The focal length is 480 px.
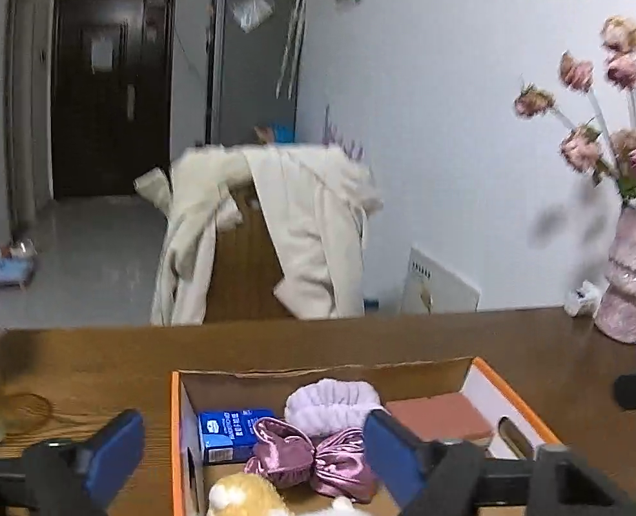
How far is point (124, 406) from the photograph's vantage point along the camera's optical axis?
0.467 m

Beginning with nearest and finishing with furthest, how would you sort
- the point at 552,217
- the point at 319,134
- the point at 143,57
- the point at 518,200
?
the point at 552,217
the point at 518,200
the point at 319,134
the point at 143,57

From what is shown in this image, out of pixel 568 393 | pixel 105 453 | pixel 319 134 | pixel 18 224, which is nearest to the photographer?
pixel 105 453

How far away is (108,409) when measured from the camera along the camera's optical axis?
0.455 metres

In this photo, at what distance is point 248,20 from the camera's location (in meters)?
2.718

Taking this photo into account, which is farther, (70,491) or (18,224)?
(18,224)

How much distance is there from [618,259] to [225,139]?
100.21 inches

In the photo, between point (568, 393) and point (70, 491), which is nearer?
point (70, 491)

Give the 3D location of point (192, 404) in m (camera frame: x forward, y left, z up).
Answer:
(0.438, 0.119, -0.141)

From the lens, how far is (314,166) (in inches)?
46.85

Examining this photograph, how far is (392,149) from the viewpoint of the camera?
1853 mm

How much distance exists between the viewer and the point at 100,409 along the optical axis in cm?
45.3

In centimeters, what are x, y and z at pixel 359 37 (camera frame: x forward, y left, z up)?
(207.5, -21.4, 102.5)

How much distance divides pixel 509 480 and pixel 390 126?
1871 millimetres

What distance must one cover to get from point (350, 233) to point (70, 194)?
397.3cm

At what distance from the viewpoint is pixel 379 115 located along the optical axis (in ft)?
6.375

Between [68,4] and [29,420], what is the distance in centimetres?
460.8

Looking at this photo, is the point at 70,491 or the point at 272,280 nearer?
the point at 70,491

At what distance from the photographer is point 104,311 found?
2231 mm

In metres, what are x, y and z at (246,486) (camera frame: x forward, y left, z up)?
(0.320, 0.049, -0.166)

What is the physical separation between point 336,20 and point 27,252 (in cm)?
227.0

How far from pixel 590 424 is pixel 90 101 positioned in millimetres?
4636

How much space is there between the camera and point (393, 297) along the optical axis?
6.069 feet
